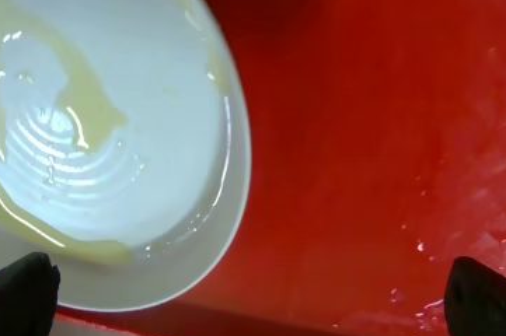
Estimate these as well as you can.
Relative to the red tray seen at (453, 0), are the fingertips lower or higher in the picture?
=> In the picture, the fingertips appear lower than the red tray seen at (453, 0).
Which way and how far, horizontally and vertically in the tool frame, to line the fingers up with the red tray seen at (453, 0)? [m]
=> You'd move 0.062 metres to the right and 0.045 metres up.
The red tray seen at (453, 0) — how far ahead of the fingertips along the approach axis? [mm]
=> 68 millimetres ahead.
